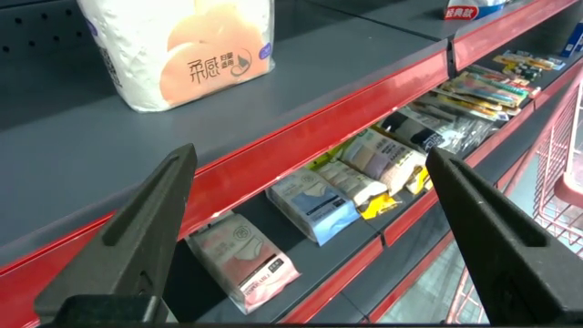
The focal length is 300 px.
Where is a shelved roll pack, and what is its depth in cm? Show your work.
Location: (185, 48)
Opposite edges: (102, 56), (270, 56)
Apparent span = 270 - 102 = 168 px
Physical span: about 14.9 cm
Distance = focal length * physical span / apparent span = 300 * 14.9 / 168 = 26.6 cm
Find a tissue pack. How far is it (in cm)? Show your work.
Location: (312, 203)
Opposite edges: (293, 222), (331, 185)
Apparent span = sqrt((331 - 293)^2 + (222 - 185)^2) = 53 px
Physical span: about 12.7 cm
Distance = focal length * physical span / apparent span = 300 * 12.7 / 53 = 71.9 cm
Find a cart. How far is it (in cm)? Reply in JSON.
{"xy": [556, 150], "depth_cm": 63.9}
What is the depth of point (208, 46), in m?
0.261
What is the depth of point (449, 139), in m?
0.757
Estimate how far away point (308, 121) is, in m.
0.271
